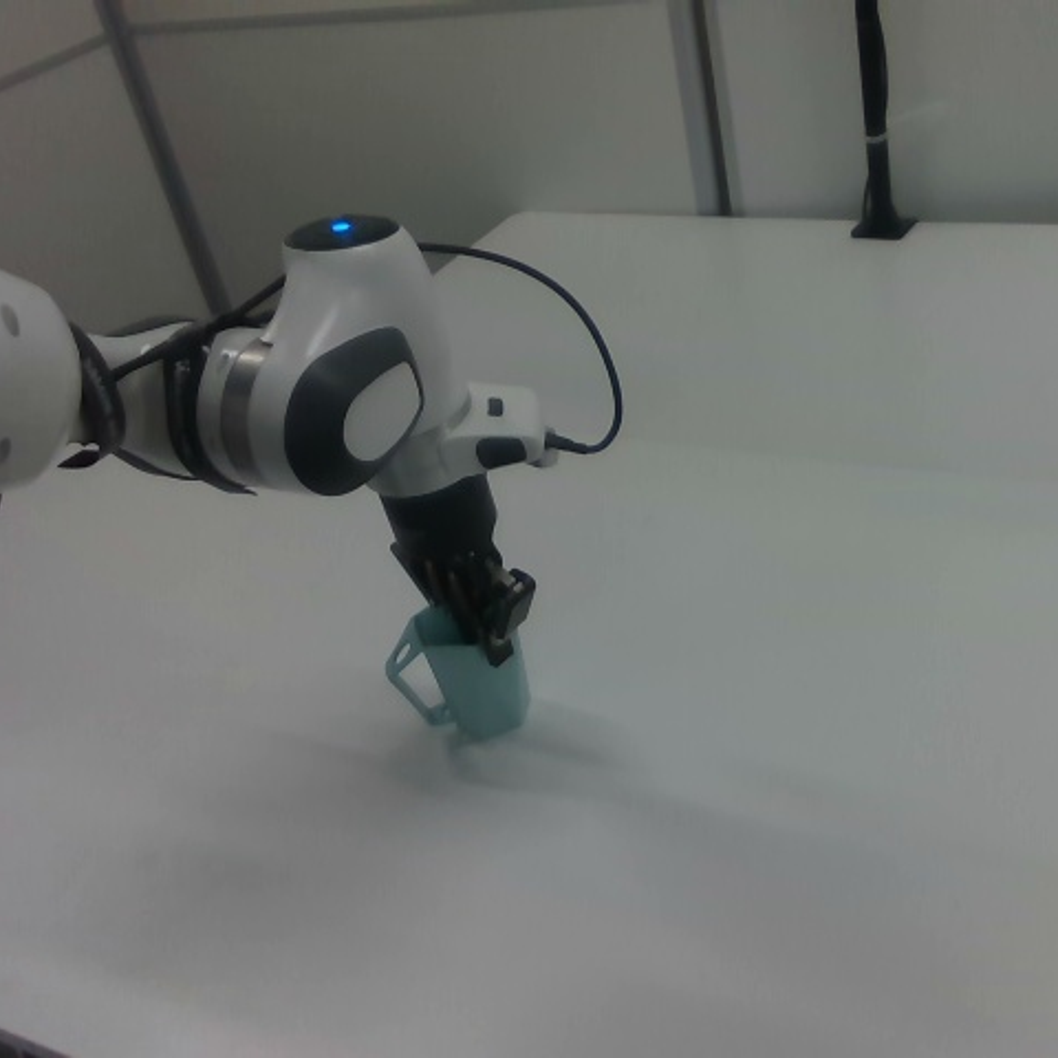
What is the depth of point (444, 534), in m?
0.917
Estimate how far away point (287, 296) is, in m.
0.786
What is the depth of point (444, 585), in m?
0.989
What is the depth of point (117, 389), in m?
0.770
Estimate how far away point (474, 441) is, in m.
0.877
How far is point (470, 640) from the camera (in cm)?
103.2
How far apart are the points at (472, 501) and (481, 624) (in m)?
0.113
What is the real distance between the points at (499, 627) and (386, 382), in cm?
24.7
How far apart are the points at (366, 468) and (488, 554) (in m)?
0.177
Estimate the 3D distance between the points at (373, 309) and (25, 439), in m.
0.259
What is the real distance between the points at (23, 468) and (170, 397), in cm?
20.1
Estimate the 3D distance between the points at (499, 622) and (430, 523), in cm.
9.9
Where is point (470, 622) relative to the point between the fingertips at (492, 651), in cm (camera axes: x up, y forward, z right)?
2.3, -1.0, -1.6
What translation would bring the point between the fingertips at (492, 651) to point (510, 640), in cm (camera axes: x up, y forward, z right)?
1.1, -2.5, 1.7
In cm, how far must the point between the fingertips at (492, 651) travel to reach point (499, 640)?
3.8
